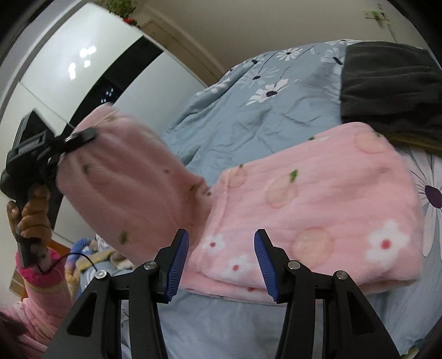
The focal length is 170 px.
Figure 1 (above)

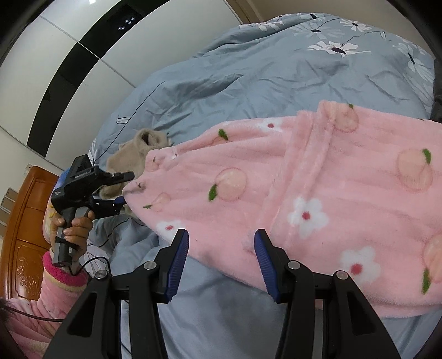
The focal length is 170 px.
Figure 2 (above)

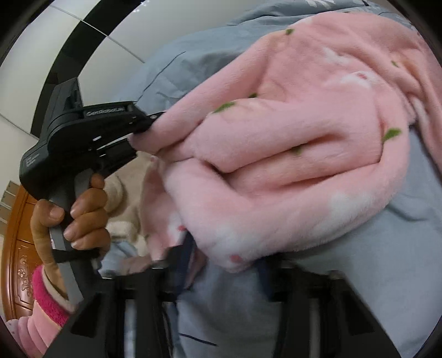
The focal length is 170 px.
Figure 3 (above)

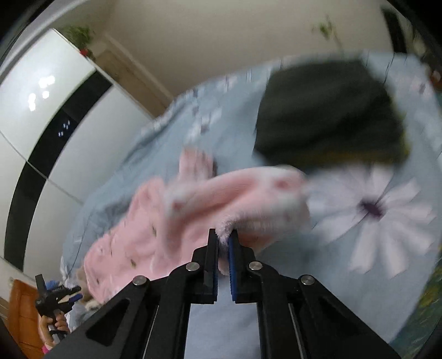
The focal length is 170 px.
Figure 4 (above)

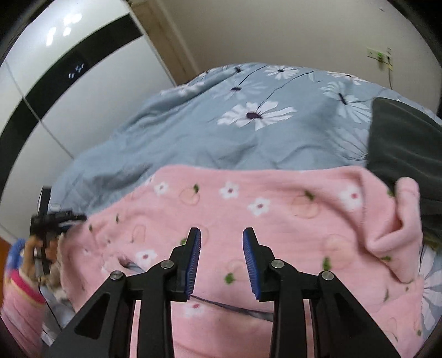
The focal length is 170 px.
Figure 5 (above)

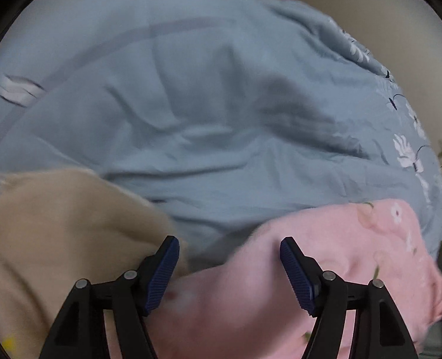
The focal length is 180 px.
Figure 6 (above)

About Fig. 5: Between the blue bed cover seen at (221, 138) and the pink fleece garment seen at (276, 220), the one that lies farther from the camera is the blue bed cover.
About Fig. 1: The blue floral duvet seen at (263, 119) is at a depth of 0.406 m.
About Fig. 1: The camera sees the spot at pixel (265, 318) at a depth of 0.150 m.
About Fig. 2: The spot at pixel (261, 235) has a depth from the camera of 0.109 m.
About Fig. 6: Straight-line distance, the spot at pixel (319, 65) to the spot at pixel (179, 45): 0.311 m.
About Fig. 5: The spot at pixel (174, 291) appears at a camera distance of 0.067 m.
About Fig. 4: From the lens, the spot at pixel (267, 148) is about 0.247 m away.
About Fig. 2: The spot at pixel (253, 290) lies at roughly 0.145 m from the camera.
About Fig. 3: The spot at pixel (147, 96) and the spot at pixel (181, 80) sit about 0.095 m from each other.
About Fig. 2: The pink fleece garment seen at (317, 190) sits 0.119 m from the camera.
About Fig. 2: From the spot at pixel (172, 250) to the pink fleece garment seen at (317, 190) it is 0.114 m.
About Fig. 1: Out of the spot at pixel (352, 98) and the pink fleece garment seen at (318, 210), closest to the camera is the pink fleece garment seen at (318, 210).
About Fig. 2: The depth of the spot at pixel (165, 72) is 0.489 m.
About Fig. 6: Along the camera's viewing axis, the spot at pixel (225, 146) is 0.185 m out.
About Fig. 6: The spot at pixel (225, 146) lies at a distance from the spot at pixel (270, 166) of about 0.064 m.
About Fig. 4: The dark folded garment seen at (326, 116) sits 0.177 m from the camera.
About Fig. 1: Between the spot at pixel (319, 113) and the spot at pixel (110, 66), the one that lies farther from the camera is the spot at pixel (110, 66).
